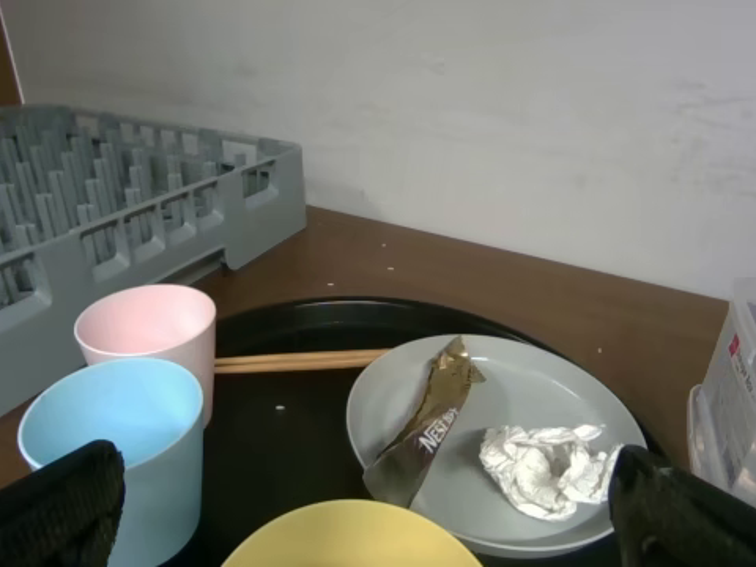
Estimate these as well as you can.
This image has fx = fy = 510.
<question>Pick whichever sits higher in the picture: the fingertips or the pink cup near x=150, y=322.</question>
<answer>The pink cup near x=150, y=322.</answer>
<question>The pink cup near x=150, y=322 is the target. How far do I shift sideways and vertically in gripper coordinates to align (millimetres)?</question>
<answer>Left by 141 millimetres / down by 91 millimetres.</answer>
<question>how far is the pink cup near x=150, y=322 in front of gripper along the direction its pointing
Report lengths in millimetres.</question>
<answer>Around 219 millimetres.</answer>
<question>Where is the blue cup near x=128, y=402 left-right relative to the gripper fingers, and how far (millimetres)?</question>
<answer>Left by 125 millimetres.</answer>
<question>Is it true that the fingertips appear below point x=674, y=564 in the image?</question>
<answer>No.</answer>
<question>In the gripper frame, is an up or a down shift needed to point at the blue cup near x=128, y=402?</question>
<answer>Down.</answer>
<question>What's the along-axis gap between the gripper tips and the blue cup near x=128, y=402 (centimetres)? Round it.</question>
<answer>Around 14 centimetres.</answer>
